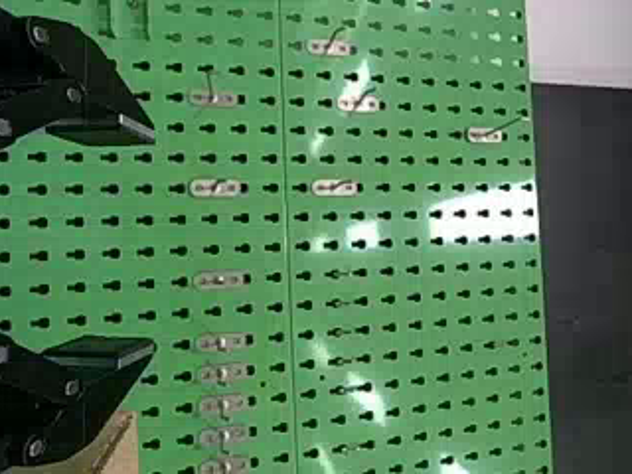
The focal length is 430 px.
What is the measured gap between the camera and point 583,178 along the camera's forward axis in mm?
1714

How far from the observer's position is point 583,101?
5.677 feet

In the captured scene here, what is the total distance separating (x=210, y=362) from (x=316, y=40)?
567 millimetres

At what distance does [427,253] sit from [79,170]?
0.58 metres

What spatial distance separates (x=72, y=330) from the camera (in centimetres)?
64.6

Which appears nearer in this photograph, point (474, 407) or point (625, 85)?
point (474, 407)

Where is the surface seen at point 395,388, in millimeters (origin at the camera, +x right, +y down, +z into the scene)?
(140, 264, 735)

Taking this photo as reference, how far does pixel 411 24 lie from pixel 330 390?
666mm

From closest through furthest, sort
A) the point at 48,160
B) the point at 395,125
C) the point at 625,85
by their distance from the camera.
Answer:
the point at 48,160, the point at 395,125, the point at 625,85

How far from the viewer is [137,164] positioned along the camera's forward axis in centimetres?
67.2

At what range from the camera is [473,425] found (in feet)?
2.49

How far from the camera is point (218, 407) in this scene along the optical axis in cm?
67.9

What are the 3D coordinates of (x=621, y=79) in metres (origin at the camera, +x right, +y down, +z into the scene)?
(1.151, -0.592, 1.547)

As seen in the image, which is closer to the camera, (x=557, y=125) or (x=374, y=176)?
(x=374, y=176)

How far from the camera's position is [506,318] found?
782mm

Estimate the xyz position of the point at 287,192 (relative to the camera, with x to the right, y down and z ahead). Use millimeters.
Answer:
(-46, -74, 713)

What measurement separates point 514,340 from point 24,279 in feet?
2.71

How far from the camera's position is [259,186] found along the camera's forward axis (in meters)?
0.70

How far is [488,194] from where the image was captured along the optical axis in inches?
30.81

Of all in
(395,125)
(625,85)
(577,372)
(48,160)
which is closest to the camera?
(48,160)

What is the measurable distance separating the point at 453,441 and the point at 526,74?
0.71 metres

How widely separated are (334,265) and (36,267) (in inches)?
17.71

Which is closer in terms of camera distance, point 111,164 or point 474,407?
point 111,164
